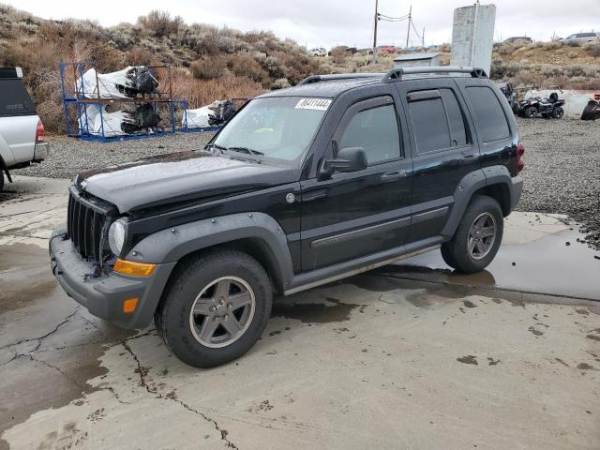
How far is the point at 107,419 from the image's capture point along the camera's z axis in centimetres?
273

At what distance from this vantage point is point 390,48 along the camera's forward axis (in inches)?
2766

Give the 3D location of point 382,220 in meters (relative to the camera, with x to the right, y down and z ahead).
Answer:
(0.67, -0.03, 3.90)

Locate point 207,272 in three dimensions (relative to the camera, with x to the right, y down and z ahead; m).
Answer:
(-0.58, 0.30, 3.04)

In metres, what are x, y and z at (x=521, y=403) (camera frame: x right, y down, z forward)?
(1.30, 1.05, 2.82)

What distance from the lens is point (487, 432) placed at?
8.49 ft

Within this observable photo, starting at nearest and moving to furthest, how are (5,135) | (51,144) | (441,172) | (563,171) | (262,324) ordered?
(262,324)
(441,172)
(5,135)
(563,171)
(51,144)

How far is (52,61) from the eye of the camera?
21.0 m

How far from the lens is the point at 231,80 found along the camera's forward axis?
26188mm

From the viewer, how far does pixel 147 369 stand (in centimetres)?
325

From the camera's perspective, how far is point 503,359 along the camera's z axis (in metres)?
3.29

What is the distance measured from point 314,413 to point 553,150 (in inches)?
510

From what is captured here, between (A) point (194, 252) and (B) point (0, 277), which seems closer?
(A) point (194, 252)

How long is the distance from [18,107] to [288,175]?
705 cm

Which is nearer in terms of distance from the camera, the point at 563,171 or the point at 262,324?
the point at 262,324

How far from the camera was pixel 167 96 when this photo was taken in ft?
66.0

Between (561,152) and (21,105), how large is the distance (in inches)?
497

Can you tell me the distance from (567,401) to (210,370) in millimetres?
2205

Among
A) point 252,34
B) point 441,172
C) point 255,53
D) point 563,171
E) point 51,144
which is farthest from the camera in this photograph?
point 252,34

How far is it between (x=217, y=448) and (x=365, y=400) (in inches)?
35.6

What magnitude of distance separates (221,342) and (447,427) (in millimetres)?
1496

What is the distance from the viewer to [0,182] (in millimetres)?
8258
